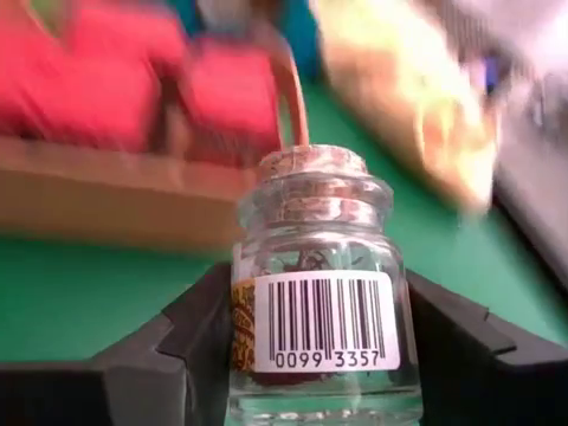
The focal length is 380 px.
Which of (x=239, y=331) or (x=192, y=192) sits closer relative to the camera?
(x=239, y=331)

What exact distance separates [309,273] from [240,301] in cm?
1.7

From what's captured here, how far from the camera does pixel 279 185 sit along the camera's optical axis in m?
0.086

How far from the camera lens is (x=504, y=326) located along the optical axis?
0.068m

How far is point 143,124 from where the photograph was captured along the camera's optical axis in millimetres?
181

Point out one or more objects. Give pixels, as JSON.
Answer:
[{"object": "small clear jar", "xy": [324, 237]}]

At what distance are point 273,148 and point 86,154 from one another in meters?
0.094

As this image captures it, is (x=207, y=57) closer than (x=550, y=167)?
Yes

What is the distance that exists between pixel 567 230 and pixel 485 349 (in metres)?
2.007

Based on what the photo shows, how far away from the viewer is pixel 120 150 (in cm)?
17.9

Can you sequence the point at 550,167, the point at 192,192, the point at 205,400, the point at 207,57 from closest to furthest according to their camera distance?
the point at 205,400 → the point at 192,192 → the point at 207,57 → the point at 550,167

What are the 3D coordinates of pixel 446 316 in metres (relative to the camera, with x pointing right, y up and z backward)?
(0.031, -0.020, -0.073)

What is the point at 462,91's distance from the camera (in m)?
0.365

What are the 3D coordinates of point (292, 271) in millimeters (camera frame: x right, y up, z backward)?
(2, -12, -76)

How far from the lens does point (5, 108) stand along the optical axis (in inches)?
6.33

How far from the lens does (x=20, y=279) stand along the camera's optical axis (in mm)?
198

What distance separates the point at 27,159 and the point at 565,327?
0.365m

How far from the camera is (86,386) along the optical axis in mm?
36
